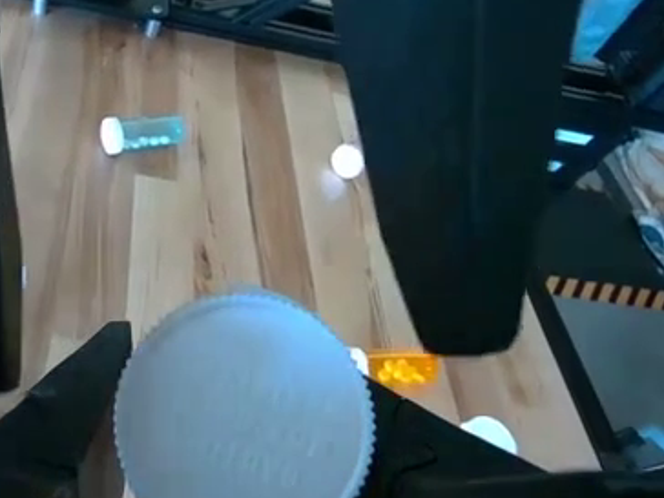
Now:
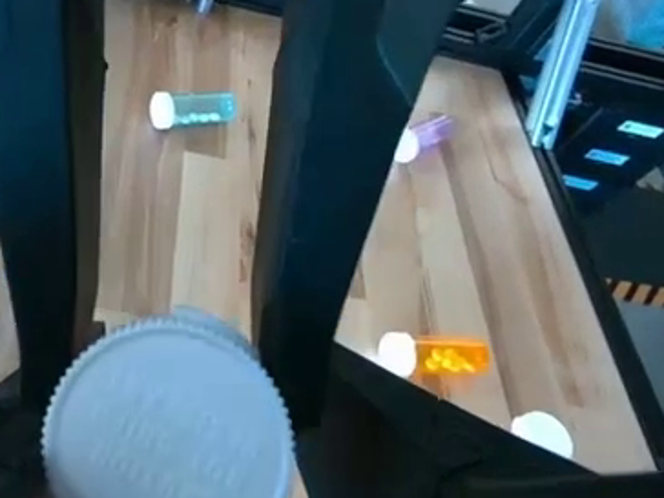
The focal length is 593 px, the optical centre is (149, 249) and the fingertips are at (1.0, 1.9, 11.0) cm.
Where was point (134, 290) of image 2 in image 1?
[88, 317]
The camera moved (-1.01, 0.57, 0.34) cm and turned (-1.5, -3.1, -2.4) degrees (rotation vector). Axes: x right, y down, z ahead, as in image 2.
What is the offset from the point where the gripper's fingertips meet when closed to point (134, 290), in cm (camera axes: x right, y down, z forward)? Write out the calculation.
Match in image 1: (88, 317)
Lens distortion: small
Without the rotation = (88, 317) rotated by (1.5, 3.1, 2.4) degrees = (118, 299)
Parallax in x = 118 - 134 = -16 px
Pixels from centre = 118 - 149 = -31 px
Depth = (focal length · move right - pixels from centre · move ahead) / parallax = (593 · (-1.01) - (-31) · 0.34) / (-16) = (-598.93 - (-10.54)) / (-16) = -588.39 / (-16) = 36.8 cm
Right of the camera = (x - centre x) · depth / focal length = (134 - 149) · 36.8 / 593 = -0.9 cm
Down from the camera = (y - centre y) · depth / focal length = (290 - 249) · 36.8 / 593 = 2.5 cm
From the fingertips = (right, down, depth) - fingertips = (-0.9, 2.5, 36.8) - (1.0, 1.9, 11.0) = (-1.9, 0.6, 25.8) cm
Would the fingertips close on that exact spot? no
